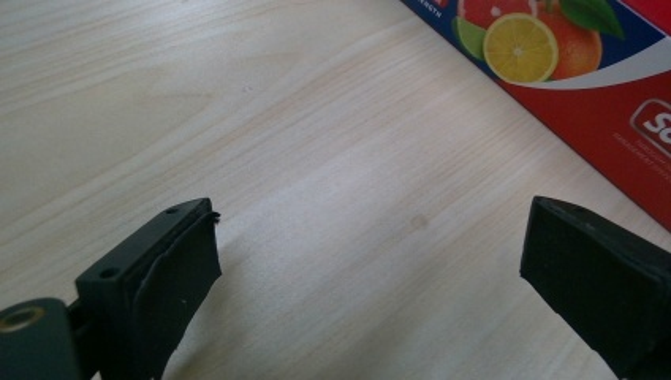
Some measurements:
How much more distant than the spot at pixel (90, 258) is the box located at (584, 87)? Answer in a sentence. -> My estimate is 26 mm.
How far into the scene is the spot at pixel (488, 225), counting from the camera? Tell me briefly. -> Close to 128 mm.
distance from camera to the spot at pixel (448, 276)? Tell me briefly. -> 118 mm or so.
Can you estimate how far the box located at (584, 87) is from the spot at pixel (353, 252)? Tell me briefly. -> About 110 mm.
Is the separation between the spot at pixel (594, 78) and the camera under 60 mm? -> No
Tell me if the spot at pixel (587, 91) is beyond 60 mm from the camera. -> Yes
